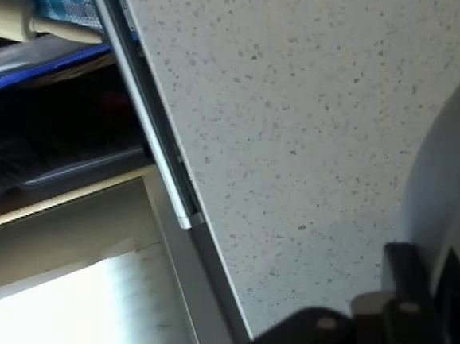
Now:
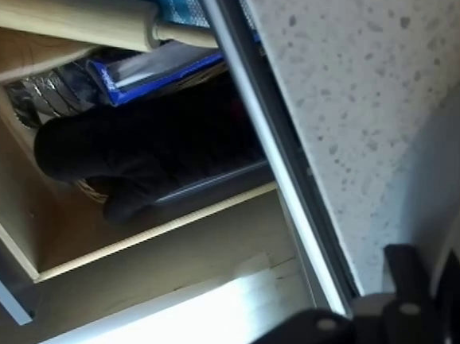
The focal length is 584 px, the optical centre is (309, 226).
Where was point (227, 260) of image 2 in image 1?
[93, 245]
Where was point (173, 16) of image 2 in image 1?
[49, 12]
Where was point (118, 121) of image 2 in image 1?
out of view
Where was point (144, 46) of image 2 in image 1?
[20, 36]
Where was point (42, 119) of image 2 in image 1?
out of view
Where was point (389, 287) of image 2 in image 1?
on the gripper
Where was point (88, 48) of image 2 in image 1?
out of view
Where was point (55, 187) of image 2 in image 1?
out of view
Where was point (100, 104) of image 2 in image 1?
out of view
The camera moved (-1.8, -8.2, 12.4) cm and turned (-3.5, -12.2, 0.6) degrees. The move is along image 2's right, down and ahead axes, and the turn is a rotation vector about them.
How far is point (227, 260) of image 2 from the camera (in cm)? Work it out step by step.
Same point in image 1: (93, 245)
Lens distortion: small
With the camera's turn undone = (93, 245) rotated by (3.5, 12.2, -0.6) degrees = (226, 211)
Disparity in y = 211 - 260 = -49 px
Pixels from centre = 211 - 226 = -15 px
Depth = (focal length * move down - pixels from centre * move ahead) / disparity = (584 * (-8.2) - (-15) * 12.4) / (-49) = (-4788.8 - (-186)) / (-49) = -4602.8 / (-49) = 93.9 cm
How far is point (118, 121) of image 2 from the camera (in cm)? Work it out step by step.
Same point in image 1: out of view, so can't triangulate
Depth ≈ 78.4 cm
